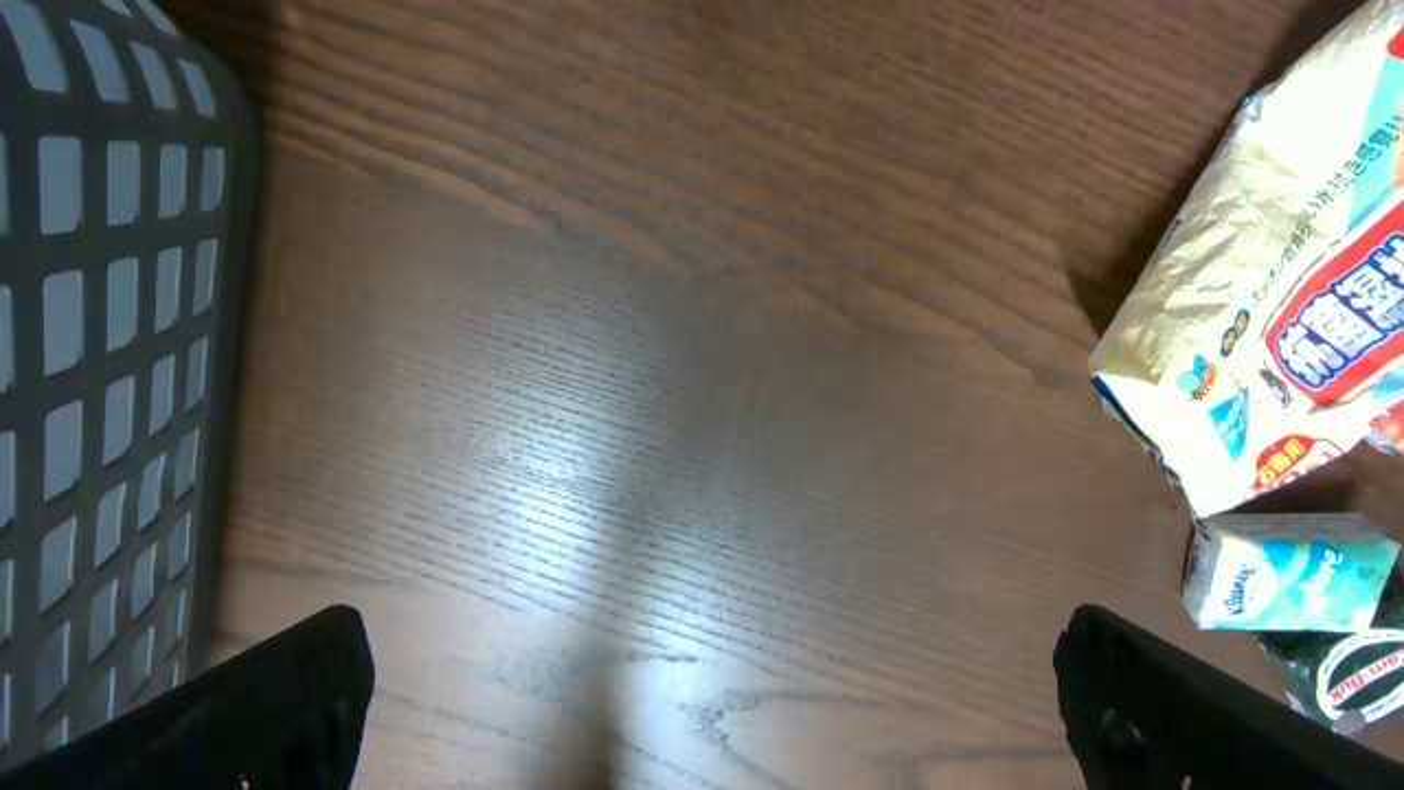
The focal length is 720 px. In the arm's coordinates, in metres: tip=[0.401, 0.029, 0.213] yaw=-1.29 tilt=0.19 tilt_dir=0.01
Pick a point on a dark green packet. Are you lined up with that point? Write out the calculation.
Dark green packet: pixel (1343, 668)
Spot straight below the gripper: (679, 338)
Gap right in the picture ≈ 0.323 m
Gap up in the picture ≈ -0.159 m
Picture right, in the arm's axes = (cos(yaw), sin(yaw)) = (cos(-1.29), sin(-1.29)) = (0.277, -0.961)
Picture up, in the arm's axes = (-sin(yaw), cos(yaw)) = (0.961, 0.277)
Move = gap right × picture right + gap up × picture up = 0.323 × (0.277, -0.961) + (-0.159) × (0.961, 0.277) = (-0.063, -0.354) m
Goal = tip + move = (0.401, 0.029) + (-0.063, -0.354) = (0.338, -0.325) m
Length of the move = √((-0.063)² + (-0.354)²) = 0.360 m
Lined up (within 0.02 m)? 0.360 ≥ 0.02, so no
